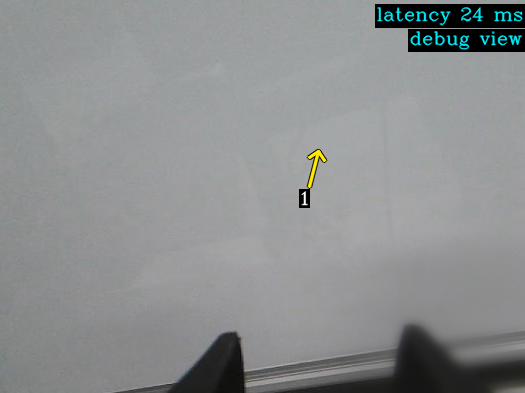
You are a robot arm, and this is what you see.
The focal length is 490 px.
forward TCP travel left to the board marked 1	16.6 cm
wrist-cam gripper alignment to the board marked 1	left by 0.0 cm / up by 1.8 cm
